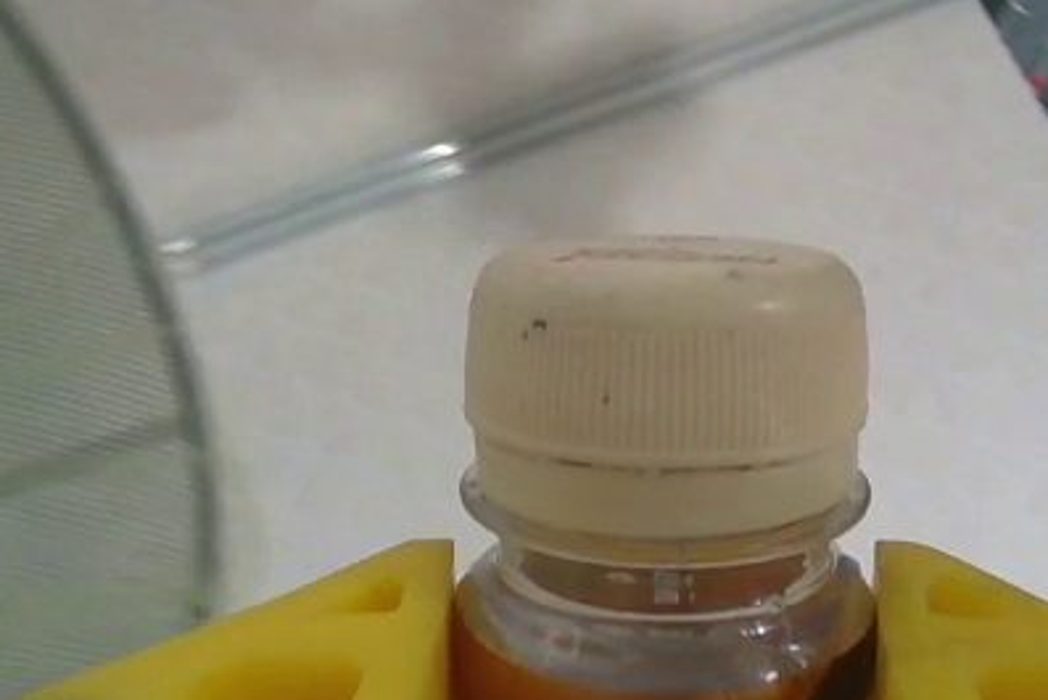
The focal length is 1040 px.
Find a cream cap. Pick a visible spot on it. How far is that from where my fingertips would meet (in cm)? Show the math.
Where the fingertips would meet: pixel (661, 606), depth ≈ 9.5 cm
Cream cap: pixel (663, 386), depth ≈ 7.4 cm
Ahead = object depth - fingertip depth = 7.4 - 9.5 = -2.1 cm
Right of the fingertips ≈ 0.0 cm
Down from the fingertips ≈ -2.2 cm
Distance = √(ahead² + right² + down²) = √((-2.1)² + 0.0² + (-2.2)²) = 3.0 cm
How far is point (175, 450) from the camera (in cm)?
38.0
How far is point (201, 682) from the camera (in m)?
0.071
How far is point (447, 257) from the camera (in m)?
0.927
